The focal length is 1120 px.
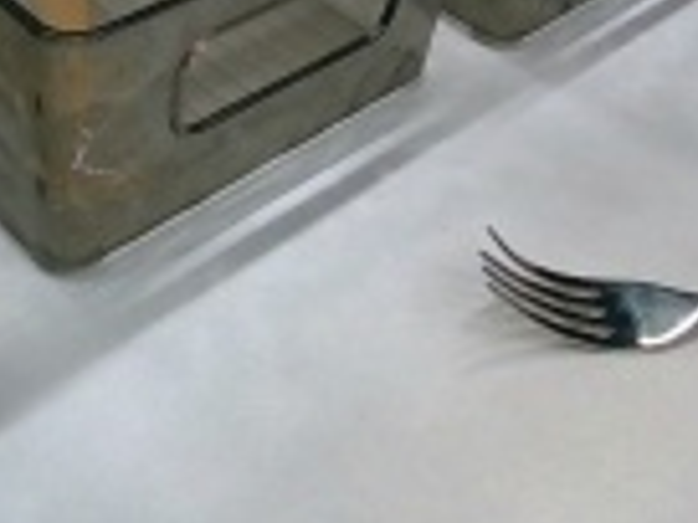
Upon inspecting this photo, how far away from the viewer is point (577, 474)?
10.57 inches

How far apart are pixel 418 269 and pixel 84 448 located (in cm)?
10.3

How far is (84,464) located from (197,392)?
0.104ft

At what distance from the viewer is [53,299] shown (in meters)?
0.276

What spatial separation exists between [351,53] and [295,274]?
0.068 m

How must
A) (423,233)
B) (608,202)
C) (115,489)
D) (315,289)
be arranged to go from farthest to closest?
(608,202) → (423,233) → (315,289) → (115,489)

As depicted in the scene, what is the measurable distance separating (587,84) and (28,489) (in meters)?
0.229

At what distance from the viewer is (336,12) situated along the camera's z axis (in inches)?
14.85

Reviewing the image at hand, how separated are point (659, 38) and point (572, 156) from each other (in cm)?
8.3

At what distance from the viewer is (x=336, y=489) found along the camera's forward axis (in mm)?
254

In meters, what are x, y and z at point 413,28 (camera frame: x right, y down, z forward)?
(0.019, -0.071, 0.336)

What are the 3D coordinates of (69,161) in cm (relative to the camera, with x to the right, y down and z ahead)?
(-6.5, -2.3, 25.2)

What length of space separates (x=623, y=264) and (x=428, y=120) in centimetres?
7.4

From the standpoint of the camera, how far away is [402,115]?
13.74 inches

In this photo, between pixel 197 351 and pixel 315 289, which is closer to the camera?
pixel 197 351

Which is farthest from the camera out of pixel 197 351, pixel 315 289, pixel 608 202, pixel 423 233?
pixel 608 202

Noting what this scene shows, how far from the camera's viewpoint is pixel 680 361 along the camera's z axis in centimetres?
29.8

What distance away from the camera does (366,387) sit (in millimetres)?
275

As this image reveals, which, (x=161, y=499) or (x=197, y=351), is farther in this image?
(x=197, y=351)

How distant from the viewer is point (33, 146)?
0.831 ft

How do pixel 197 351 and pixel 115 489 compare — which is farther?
pixel 197 351

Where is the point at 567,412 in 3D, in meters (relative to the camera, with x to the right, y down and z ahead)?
(0.052, 0.036, 0.280)

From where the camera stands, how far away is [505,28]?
0.378 meters
